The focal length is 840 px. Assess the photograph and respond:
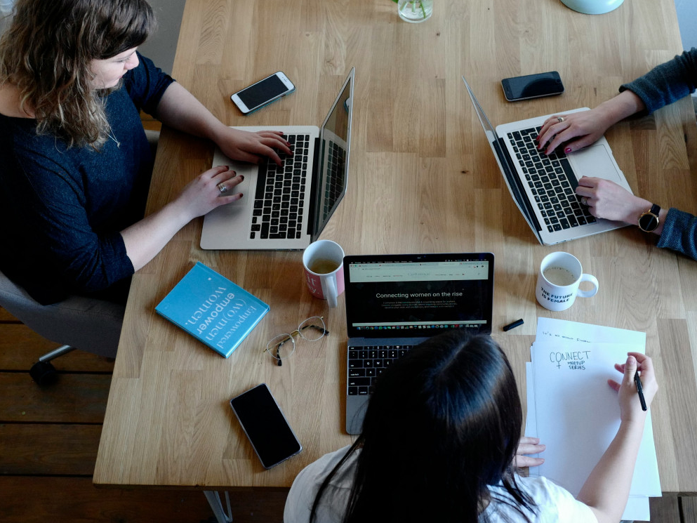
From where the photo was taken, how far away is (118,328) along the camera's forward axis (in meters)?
1.77

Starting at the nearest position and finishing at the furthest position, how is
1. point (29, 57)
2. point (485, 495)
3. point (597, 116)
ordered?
point (485, 495) → point (29, 57) → point (597, 116)

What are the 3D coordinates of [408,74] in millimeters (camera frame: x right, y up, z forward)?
(140, 431, 1912)

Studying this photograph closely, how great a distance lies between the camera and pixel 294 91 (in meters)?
1.91

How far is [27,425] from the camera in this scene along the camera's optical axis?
7.87 feet

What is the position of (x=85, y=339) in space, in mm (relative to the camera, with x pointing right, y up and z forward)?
(-558, -164, 1856)

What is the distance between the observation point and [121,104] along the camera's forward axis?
1786 mm

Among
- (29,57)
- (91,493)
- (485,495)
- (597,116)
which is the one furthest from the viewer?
(91,493)

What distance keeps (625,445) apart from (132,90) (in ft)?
4.06

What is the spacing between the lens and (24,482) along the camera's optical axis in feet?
7.59

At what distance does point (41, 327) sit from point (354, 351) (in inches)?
28.4

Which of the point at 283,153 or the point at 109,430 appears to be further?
the point at 283,153

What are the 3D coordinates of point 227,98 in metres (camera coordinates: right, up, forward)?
(-0.27, 0.37, 1.91)

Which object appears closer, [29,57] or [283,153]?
[29,57]

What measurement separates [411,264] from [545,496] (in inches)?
17.6

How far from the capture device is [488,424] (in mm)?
1074

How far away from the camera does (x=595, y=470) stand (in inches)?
54.0

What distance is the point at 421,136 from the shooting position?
181 cm

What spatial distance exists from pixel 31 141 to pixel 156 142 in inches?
22.2

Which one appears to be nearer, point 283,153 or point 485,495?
point 485,495

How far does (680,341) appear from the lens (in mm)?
1508

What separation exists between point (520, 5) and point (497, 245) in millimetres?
702

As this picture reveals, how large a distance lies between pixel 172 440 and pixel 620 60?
1.27 metres
